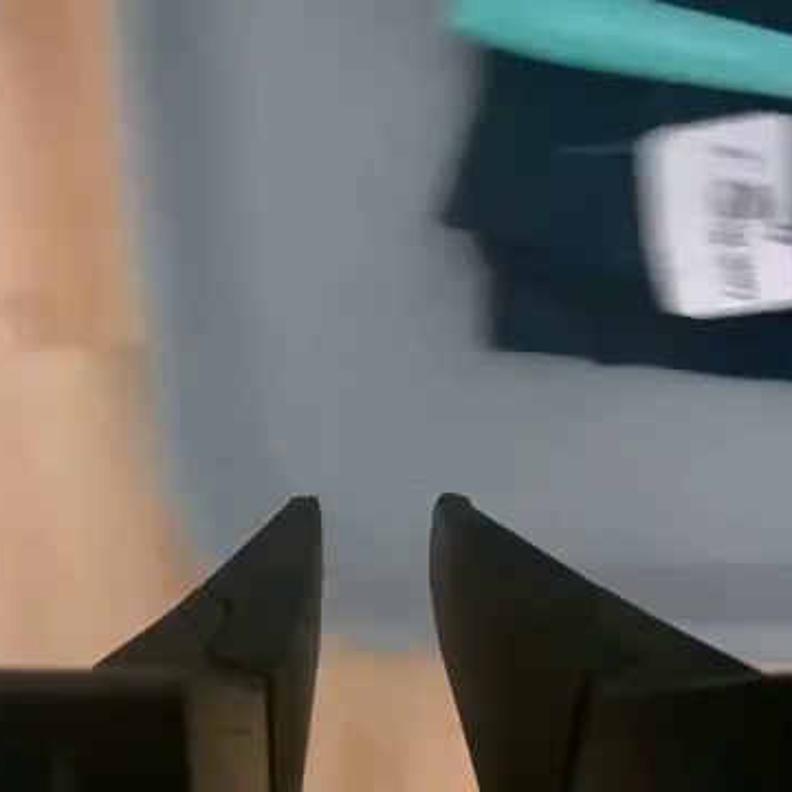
Question: If you stood behind the camera looking the way it points, which hand would be on the side of the turquoise handle: left or right?
Answer: right

Question: Suppose the image were accidentally flipped top-to-bottom. On which side of centre would the turquoise handle then be, left or right?
Answer: right

